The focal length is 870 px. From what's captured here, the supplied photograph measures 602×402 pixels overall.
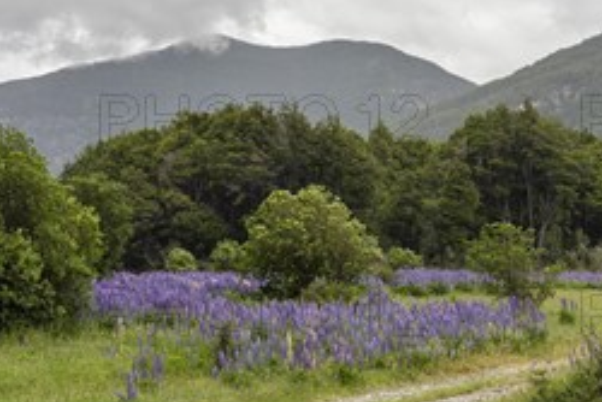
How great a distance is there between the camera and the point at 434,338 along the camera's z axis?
1679 cm

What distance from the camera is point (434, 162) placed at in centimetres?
5148

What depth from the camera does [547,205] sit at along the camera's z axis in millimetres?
53271

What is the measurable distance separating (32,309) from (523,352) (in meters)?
10.5

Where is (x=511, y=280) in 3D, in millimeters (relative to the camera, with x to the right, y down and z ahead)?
(5436, 2050, 22344)

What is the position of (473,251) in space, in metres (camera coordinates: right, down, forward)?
(4.68, 1.38, 23.57)

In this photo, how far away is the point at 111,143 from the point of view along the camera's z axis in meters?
53.9

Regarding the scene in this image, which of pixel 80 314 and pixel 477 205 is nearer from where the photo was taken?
pixel 80 314

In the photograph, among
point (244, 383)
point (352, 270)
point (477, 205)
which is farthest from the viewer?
point (477, 205)

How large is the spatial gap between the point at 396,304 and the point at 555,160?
35323mm

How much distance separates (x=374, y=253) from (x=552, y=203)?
3211 cm

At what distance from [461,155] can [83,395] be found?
42.3 metres

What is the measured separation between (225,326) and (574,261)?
32.7 metres

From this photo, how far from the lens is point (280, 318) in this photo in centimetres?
1713

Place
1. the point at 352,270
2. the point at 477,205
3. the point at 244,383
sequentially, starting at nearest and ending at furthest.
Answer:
the point at 244,383 < the point at 352,270 < the point at 477,205

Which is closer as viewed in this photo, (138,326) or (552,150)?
(138,326)

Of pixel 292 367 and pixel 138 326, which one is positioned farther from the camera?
pixel 138 326

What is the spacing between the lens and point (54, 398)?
1210 cm

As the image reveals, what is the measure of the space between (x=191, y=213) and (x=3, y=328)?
1126 inches

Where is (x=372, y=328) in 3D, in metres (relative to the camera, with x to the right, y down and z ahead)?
(1.36, 2.43, 16.66)

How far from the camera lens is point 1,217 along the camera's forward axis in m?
19.4

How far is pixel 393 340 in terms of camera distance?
16.4 m

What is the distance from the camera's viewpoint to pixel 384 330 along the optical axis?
1661cm
